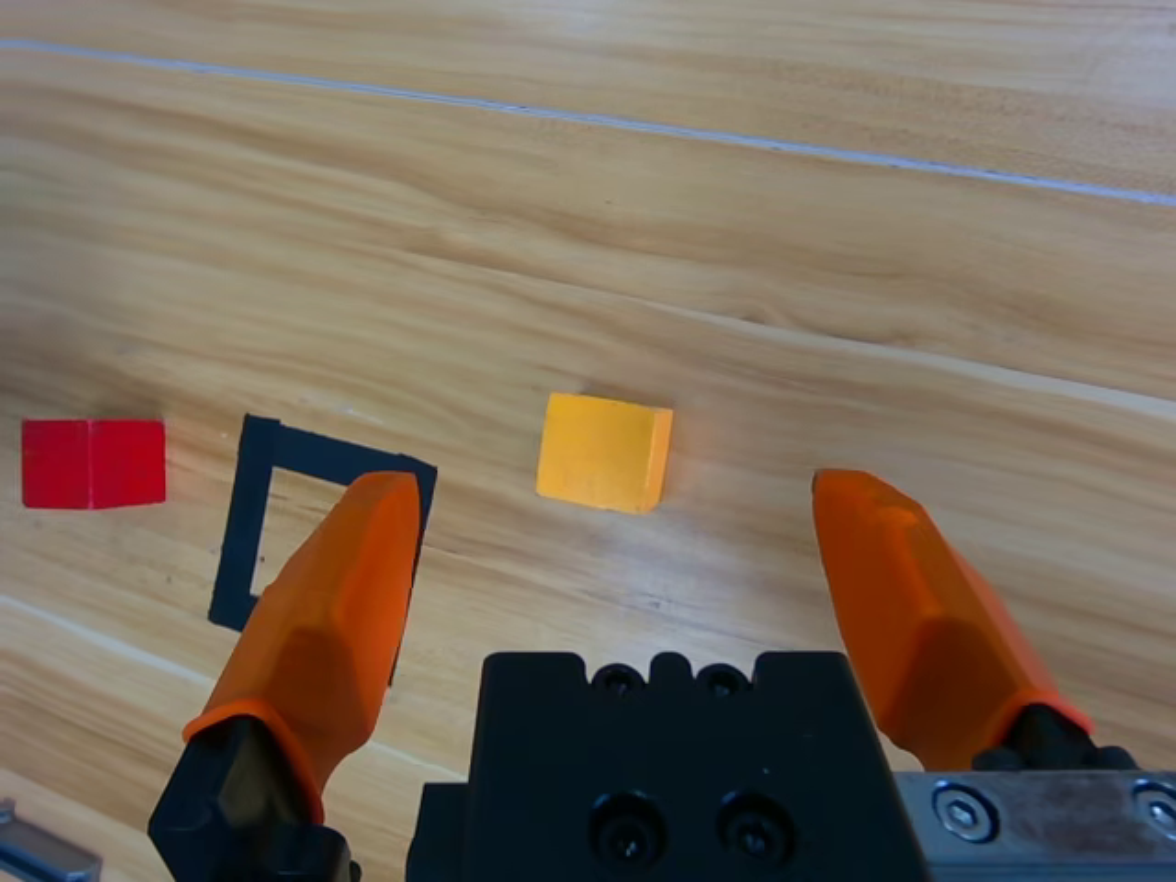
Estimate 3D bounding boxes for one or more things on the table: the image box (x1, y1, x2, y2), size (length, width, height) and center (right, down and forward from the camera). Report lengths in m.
- red cube: [22, 419, 165, 509], [0.044, 0.039, 0.040], [-0.229, 0.011, 0.336] m

